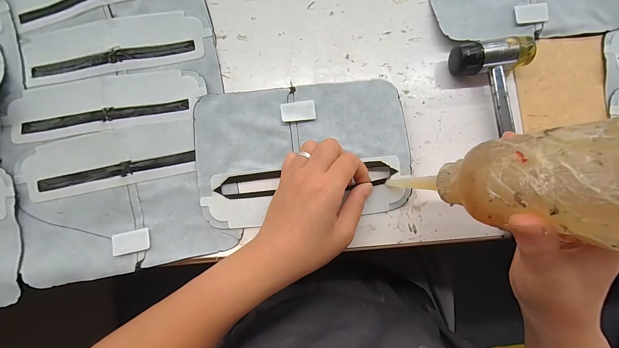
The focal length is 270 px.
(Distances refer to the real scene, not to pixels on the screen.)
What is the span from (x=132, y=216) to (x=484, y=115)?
0.35 meters

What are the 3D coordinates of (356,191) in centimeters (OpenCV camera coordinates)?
(4.2, 1.6, 24.1)

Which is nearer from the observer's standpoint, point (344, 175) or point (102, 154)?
point (344, 175)

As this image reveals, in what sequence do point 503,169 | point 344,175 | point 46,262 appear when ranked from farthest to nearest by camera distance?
point 46,262 → point 344,175 → point 503,169

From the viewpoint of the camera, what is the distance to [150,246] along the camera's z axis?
24.7 centimetres

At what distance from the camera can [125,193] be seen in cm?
25.0

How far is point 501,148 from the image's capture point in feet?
0.53

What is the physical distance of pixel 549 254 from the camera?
15.1 cm

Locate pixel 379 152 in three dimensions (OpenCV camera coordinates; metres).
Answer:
(0.066, -0.021, 0.257)

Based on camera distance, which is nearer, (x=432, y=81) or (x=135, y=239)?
(x=135, y=239)

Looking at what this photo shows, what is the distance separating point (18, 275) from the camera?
0.24 m

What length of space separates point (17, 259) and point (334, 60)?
0.34 meters

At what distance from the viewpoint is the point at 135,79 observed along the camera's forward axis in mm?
264

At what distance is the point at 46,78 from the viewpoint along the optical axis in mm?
264

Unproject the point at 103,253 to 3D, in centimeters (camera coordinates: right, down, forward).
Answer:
(-18.3, 7.1, 24.3)

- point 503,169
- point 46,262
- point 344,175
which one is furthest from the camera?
point 46,262

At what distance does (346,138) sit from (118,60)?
230 millimetres

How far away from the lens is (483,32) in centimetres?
27.1

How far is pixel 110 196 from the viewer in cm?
24.9

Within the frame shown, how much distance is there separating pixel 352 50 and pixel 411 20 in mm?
69

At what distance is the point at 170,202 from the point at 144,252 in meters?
0.05

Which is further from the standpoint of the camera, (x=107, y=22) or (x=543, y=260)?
(x=107, y=22)

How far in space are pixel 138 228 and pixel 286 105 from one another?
17.9cm
